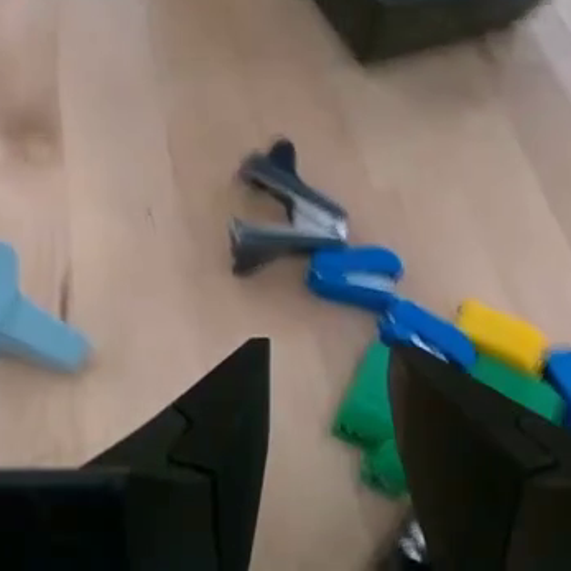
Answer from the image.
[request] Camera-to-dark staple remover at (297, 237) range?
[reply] 0.220 m
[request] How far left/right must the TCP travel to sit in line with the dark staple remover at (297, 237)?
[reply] left by 0.006 m
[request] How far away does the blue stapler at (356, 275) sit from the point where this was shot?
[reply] 0.223 m
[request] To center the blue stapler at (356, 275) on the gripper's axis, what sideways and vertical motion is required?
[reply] right by 0.018 m, down by 0.023 m
